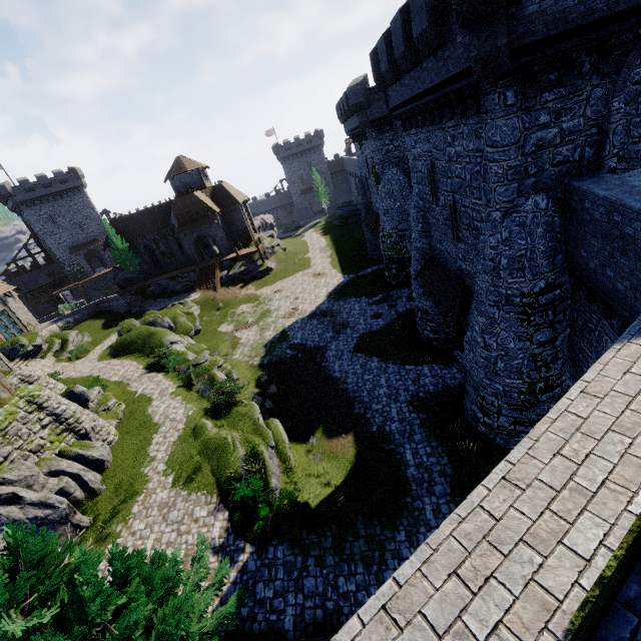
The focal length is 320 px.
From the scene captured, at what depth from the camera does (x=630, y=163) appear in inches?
558

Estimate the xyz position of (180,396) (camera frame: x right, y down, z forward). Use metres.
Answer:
(-9.32, 5.05, 21.39)

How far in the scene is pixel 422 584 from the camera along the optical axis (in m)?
2.54

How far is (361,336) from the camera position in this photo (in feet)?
84.0

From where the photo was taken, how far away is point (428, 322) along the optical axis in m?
21.4

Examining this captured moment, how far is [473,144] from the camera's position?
11062 millimetres

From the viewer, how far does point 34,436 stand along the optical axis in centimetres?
1551

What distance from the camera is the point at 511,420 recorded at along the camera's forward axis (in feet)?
44.8

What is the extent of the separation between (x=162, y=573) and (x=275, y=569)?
5.67 metres

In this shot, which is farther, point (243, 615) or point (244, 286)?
point (244, 286)

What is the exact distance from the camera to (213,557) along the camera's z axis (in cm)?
1209

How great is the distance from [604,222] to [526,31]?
5295 millimetres

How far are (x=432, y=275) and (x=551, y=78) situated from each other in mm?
9994

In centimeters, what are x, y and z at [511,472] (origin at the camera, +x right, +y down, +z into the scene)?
(183, 145, 307)

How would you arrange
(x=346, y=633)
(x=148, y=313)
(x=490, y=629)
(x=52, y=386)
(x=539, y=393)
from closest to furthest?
(x=490, y=629) → (x=346, y=633) → (x=539, y=393) → (x=52, y=386) → (x=148, y=313)

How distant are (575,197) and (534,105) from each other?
3025 millimetres

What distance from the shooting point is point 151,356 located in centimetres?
2614

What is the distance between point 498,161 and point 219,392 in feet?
60.0

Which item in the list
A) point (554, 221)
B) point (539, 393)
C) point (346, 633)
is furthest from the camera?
point (539, 393)

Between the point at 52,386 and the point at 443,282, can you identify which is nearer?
the point at 443,282

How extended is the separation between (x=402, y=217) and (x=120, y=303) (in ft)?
122

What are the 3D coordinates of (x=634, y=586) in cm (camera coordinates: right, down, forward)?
(285, 241, 291)

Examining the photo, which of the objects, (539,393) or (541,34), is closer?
(541,34)
